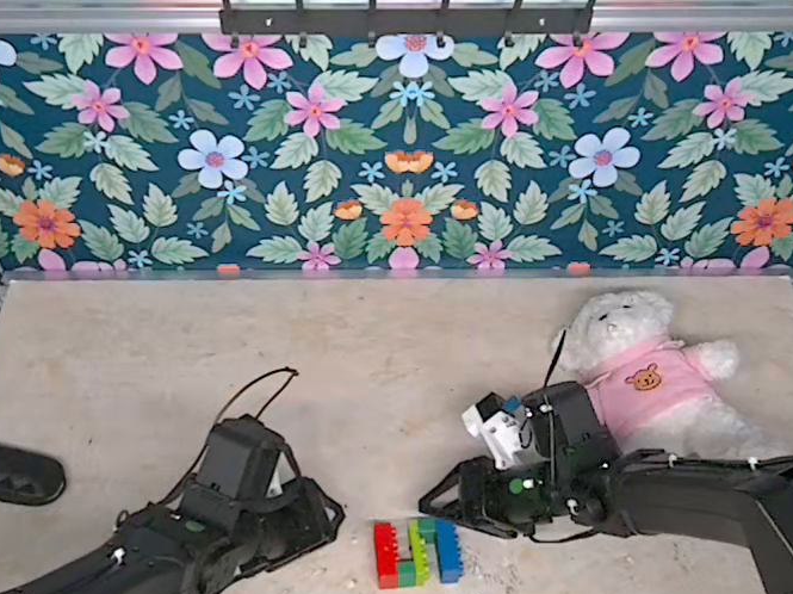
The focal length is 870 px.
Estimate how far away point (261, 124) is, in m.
1.08
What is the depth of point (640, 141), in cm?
110.0
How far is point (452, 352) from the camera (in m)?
1.14
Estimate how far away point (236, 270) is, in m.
1.26
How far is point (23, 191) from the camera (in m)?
1.15
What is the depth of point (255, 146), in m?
1.10
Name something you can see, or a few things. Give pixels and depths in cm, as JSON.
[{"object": "black hook rail", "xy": [443, 22], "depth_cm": 93.6}]
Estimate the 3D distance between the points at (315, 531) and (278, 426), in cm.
27.6
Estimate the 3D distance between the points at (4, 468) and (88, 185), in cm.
38.4
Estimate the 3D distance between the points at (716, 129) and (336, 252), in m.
0.52
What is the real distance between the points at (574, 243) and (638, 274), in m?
0.11
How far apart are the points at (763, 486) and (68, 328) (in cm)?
90.4
